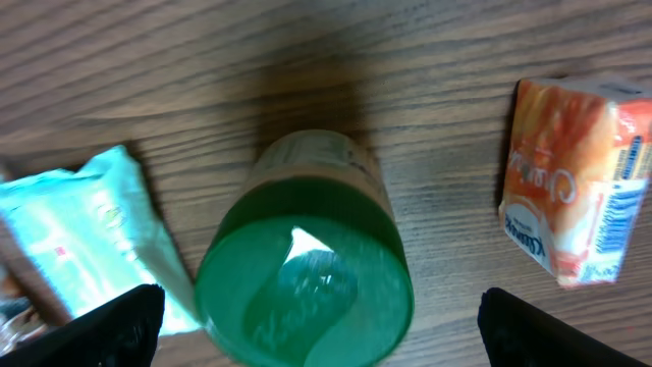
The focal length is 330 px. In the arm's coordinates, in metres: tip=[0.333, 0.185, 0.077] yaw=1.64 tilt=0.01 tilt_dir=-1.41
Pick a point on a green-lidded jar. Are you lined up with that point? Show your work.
Green-lidded jar: at (304, 297)
Going straight down, the gripper lands at: (322, 302)
Gap right in the picture ≈ -0.006 m
Gap up in the picture ≈ 0.001 m
Picture right, in the arm's axes = (cos(yaw), sin(yaw)) = (cos(1.64), sin(1.64)) = (-0.069, 0.998)
Picture up, in the arm's axes = (-sin(yaw), cos(yaw)) = (-0.998, -0.069)
Move = gap right × picture right + gap up × picture up = -0.006 × (-0.069, 0.998) + 0.001 × (-0.998, -0.069) = (-0.001, -0.006) m
Target = tip + move = (0.333, 0.185) + (-0.001, -0.006) = (0.332, 0.179) m
Distance to move = √((-0.001)² + (-0.006)²) = 0.006 m
Lined up (within 0.02 m)? 0.006 < 0.02, so yes
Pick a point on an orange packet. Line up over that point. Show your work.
Orange packet: at (581, 144)
Going straight down, the gripper lands at: (322, 302)
Gap right in the picture ≈ 0.087 m
Gap up in the picture ≈ 0.037 m
Picture right, in the arm's axes = (cos(yaw), sin(yaw)) = (cos(1.64), sin(1.64)) = (-0.069, 0.998)
Picture up, in the arm's axes = (-sin(yaw), cos(yaw)) = (-0.998, -0.069)
Move = gap right × picture right + gap up × picture up = 0.087 × (-0.069, 0.998) + 0.037 × (-0.998, -0.069) = (-0.043, 0.084) m
Target = tip + move = (0.333, 0.185) + (-0.043, 0.084) = (0.290, 0.269) m
Distance to move = √((-0.043)² + 0.084²) = 0.094 m
Lined up before the move (within 0.02 m)? 0.094 ≥ 0.02, so no
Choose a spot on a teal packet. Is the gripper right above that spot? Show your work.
Teal packet: at (89, 230)
Going straight down, the gripper lands at: (322, 302)
Gap right in the picture ≈ -0.115 m
Gap up in the picture ≈ -0.016 m (measured in the arm's xy plane; from this camera angle, the point appears above the landing spot)
Picture right, in the arm's axes = (cos(yaw), sin(yaw)) = (cos(1.64), sin(1.64)) = (-0.069, 0.998)
Picture up, in the arm's axes = (-sin(yaw), cos(yaw)) = (-0.998, -0.069)
Move = gap right × picture right + gap up × picture up = -0.115 × (-0.069, 0.998) + (-0.016) × (-0.998, -0.069) = (0.024, -0.114) m
Target = tip + move = (0.333, 0.185) + (0.024, -0.114) = (0.357, 0.071) m
Distance to move = √(0.024² + (-0.114)²) = 0.116 m
Lined up (within 0.02 m)? 0.116 ≥ 0.02, so no
